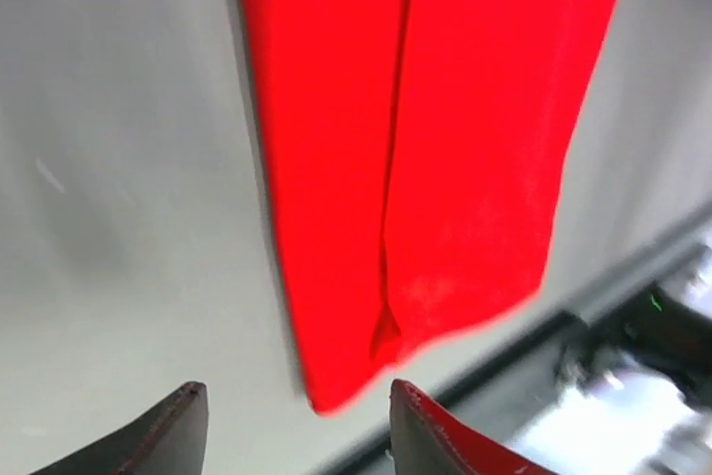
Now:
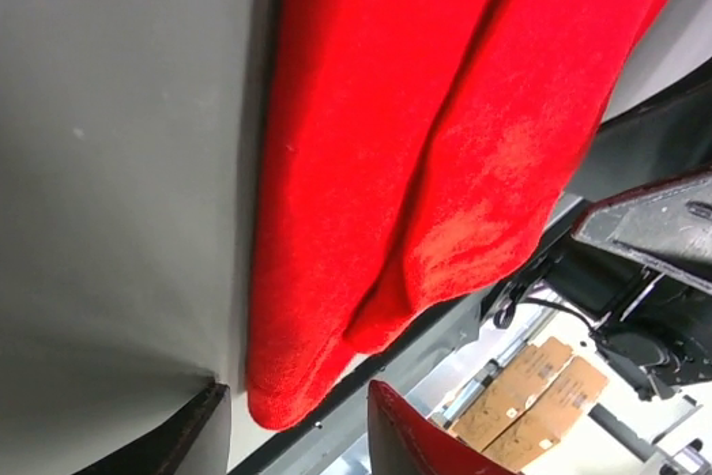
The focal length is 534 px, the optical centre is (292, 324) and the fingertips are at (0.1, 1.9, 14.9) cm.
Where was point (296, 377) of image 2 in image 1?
[329, 374]
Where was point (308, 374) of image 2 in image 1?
[339, 373]
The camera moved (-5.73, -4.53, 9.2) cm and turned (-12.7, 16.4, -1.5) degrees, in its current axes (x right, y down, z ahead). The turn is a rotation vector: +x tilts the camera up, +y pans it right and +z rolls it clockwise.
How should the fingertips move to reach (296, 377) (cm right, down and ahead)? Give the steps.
In image 1: (329, 374)
Lens distortion: small
Corrected for the turn = (329, 374) rotated by (12.7, -16.4, 1.5) degrees = (174, 253)
Parallax in y = 253 − 377 = -124 px
Pixels from centre = 253 − 324 = -71 px
Depth = (focal length × move down − pixels from centre × move ahead) / parallax = (534 × (-4.53) − (-71) × 9.2) / (-124) = (-2419.02 − (-653.2)) / (-124) = -1765.82 / (-124) = 14.2 cm
Right of the camera = (x − centre x) × depth / focal length = (296 − 292) × 14.2 / 534 = 0.1 cm
Down from the camera = (y − centre y) × depth / focal length = (377 − 324) × 14.2 / 534 = 1.4 cm
Offset = (right, down, depth) − fingertips = (0.1, 1.4, 14.2) − (0.1, 1.9, 14.9) = (0.0, -0.5, -0.7) cm
Would closing now pinch that exact spot? yes
